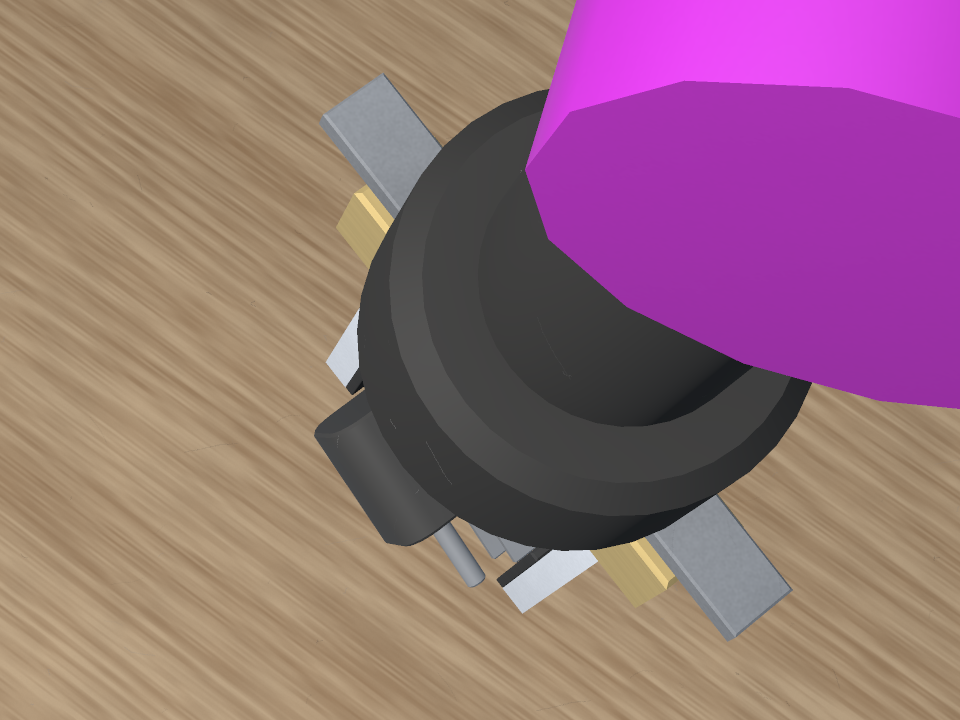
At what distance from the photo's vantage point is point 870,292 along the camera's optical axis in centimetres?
29.8

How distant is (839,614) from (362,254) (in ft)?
3.62

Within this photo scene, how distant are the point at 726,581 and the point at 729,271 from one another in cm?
18.8

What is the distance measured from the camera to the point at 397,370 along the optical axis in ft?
1.47

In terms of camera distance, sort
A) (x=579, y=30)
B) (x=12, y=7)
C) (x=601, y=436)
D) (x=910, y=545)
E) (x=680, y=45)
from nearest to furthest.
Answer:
(x=680, y=45), (x=579, y=30), (x=601, y=436), (x=910, y=545), (x=12, y=7)

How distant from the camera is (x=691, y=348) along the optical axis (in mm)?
390

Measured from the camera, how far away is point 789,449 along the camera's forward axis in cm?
161.4

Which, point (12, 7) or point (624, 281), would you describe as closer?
point (624, 281)

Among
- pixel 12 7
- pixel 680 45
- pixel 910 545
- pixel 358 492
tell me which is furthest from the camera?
pixel 12 7

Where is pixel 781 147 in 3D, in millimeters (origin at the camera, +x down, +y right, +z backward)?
(-22, 31, -272)

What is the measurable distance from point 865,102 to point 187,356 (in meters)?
1.38

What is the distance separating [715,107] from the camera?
268 millimetres

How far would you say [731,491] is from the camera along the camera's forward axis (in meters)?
1.60

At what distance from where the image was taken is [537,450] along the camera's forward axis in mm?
438

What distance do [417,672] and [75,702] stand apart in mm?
198

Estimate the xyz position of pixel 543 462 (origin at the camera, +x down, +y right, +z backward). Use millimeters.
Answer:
(17, 10, -437)

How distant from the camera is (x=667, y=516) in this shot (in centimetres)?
45.3

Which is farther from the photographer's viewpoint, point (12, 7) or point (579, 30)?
point (12, 7)

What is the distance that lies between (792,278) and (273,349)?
133.4 centimetres

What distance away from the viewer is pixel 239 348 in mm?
1625

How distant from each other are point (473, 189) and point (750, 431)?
61mm

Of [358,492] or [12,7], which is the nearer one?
[358,492]

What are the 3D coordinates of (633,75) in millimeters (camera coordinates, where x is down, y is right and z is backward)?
(-29, 16, -272)
